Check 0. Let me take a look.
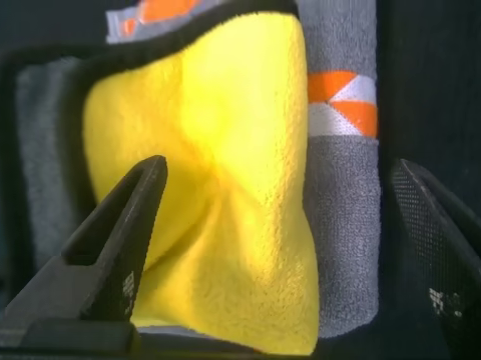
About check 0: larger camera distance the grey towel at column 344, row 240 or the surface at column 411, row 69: The surface at column 411, row 69
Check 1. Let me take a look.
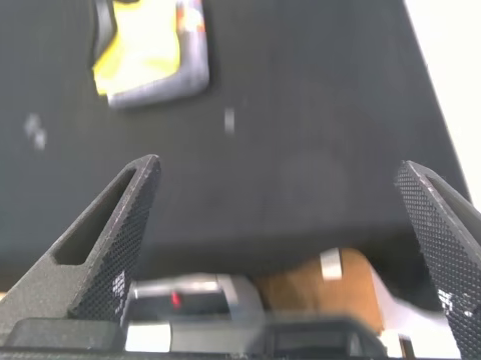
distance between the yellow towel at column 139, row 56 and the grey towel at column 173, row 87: 6.4 cm
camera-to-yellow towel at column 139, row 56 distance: 46.5 cm
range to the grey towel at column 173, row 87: 49.7 cm
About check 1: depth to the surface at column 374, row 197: 40.3 cm
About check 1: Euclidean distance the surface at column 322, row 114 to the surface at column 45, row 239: 43.2 cm
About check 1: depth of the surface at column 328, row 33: 51.4 cm
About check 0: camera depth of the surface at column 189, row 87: 14.2 cm
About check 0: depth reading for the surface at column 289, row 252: 12.5 cm
